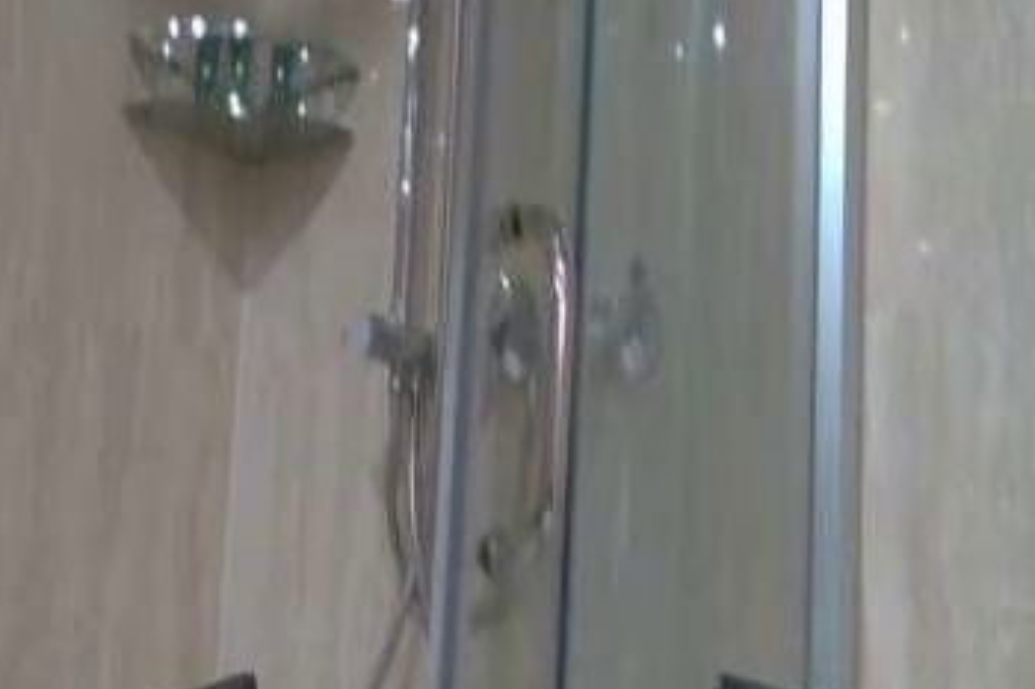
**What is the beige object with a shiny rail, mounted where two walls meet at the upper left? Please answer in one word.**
Shelf

**Compute the real length of the corner shelf at (243, 84). Reply in plain English.**
Taking its longest dimension, the corner shelf at (243, 84) measures about 29.5 centimeters.

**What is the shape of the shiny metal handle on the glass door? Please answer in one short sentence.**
The handle is a long vertical bar that curves at its upper end.

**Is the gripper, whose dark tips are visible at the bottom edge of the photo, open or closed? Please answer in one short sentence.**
The gripper is open.

